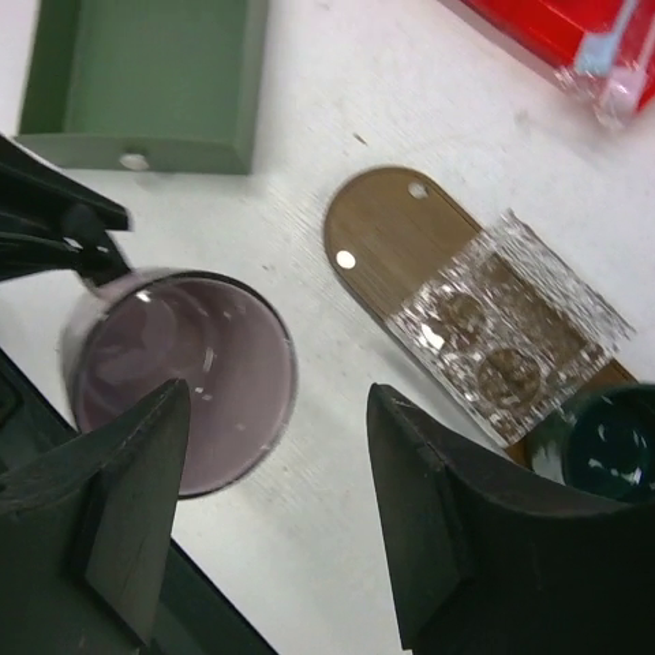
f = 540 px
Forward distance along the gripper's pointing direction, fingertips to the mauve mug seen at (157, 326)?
About 7.1 cm.
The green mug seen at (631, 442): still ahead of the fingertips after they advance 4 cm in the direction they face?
Yes.
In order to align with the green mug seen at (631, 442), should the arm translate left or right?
Right.
